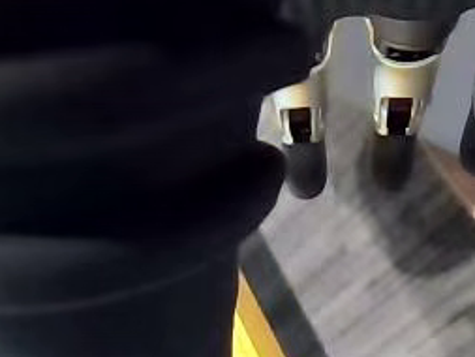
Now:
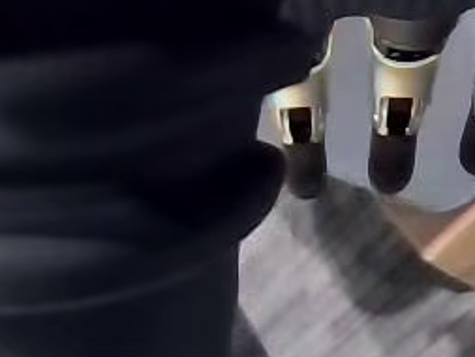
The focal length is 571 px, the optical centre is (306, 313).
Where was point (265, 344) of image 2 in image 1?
[301, 301]
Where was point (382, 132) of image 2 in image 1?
on the gripper
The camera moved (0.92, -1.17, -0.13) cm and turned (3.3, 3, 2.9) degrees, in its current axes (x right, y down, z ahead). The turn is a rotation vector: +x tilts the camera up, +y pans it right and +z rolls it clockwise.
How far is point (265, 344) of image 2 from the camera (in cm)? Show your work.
Match in image 1: (301, 301)
Lens distortion: small
With the camera's turn undone = (301, 301) rotated by (-3.3, -3, -2.9) degrees = (271, 335)
Parallax in y = 335 - 344 = -9 px, too small to triangulate
Depth: about 74.9 cm
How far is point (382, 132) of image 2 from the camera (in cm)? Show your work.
Match in image 1: it moves with the camera, so can't triangulate
Depth: about 16.4 cm
